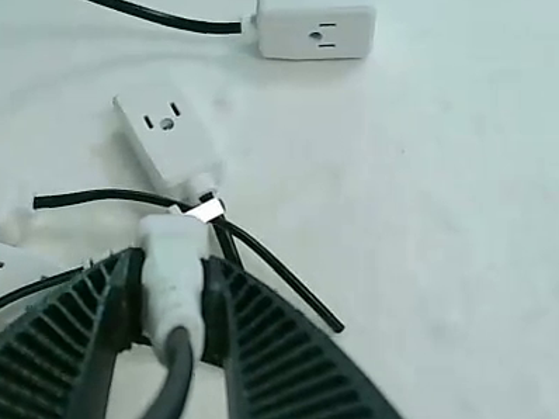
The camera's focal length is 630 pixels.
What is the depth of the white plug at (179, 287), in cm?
13.4
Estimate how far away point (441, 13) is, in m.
0.302
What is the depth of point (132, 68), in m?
0.302
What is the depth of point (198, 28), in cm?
29.7
